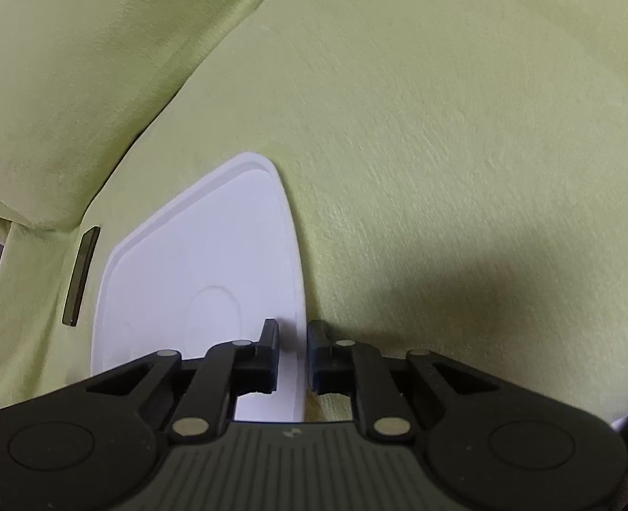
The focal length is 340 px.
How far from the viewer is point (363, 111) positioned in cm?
19.9

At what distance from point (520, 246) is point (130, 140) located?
0.581 metres

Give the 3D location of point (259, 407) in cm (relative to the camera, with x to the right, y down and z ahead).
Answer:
(-2.3, 6.9, 14.3)

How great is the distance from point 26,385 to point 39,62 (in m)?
0.603

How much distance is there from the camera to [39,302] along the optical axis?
0.560 m

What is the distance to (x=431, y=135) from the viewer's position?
0.165 m

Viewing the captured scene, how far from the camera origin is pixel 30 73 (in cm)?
34.0

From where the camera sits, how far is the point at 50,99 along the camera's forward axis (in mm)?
382

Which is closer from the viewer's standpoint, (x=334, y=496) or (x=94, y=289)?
(x=334, y=496)

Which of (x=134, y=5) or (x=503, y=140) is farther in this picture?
(x=134, y=5)

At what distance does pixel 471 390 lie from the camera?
2.95 inches

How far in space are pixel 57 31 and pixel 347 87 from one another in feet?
1.500

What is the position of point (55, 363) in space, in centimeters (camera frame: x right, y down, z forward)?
(-44.0, 19.2, 45.0)

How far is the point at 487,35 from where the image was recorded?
161 mm

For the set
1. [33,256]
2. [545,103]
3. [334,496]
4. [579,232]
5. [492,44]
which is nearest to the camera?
[334,496]

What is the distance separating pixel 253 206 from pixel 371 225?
0.074 meters

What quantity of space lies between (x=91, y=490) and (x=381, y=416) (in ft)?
0.178

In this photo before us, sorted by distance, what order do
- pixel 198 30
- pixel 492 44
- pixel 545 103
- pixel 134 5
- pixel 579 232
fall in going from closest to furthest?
pixel 579 232 < pixel 545 103 < pixel 492 44 < pixel 134 5 < pixel 198 30

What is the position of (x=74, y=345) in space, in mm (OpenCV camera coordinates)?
(-342, 134, 398)

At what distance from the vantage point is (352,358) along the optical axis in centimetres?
9.3

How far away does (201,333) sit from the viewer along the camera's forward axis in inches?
7.60

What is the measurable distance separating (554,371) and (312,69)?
260mm

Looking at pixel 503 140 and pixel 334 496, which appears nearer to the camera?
pixel 334 496
